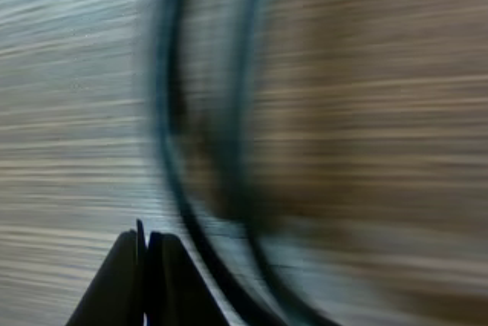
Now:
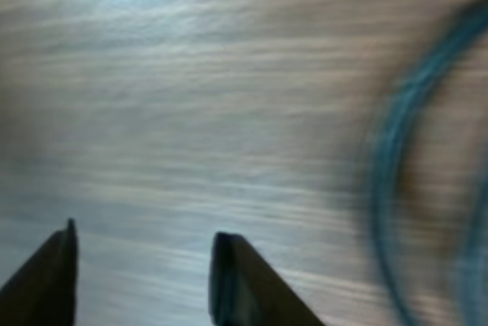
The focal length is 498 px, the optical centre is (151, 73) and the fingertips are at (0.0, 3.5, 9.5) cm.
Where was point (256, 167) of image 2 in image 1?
[63, 120]
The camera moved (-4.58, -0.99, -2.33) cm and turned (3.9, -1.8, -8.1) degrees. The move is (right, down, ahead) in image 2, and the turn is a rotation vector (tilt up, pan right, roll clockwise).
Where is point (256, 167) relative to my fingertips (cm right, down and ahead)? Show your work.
In image 1: (63, 120)
Lens distortion: small
Corrected for the turn = (63, 120) rotated by (-3.9, 1.8, 8.1) degrees = (70, 142)
Parallax in x = 70 - 256 = -186 px
Pixels from centre = 70 - 151 = -81 px
Depth = (focal length * move right - pixels from centre * move ahead) / parallax = (498 * (-4.58) - (-81) * (-2.33)) / (-186) = (-2280.84 - 188.73) / (-186) = -2469.57 / (-186) = 13.3 cm
Right of the camera = (x - centre x) * depth / focal length = (256 - 151) * 13.3 / 498 = 2.8 cm
Down from the camera = (y - centre y) * depth / focal length = (167 - 73) * 13.3 / 498 = 2.5 cm
Offset = (right, down, depth) - fingertips = (2.8, 2.5, 13.3) - (0.0, 3.5, 9.5) = (2.8, -1.0, 3.8) cm
Between the fingers? no
